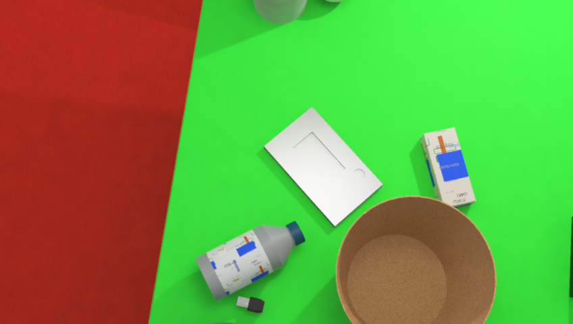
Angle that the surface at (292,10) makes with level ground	88°
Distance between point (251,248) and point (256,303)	7.9 centimeters
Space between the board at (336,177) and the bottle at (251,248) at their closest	4.0 centimeters
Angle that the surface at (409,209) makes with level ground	79°
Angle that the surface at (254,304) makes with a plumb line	90°
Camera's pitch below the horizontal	76°
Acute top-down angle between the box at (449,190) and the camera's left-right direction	77°
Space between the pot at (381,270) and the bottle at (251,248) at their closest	5.5 centimeters
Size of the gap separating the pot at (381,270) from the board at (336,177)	3.9 centimeters
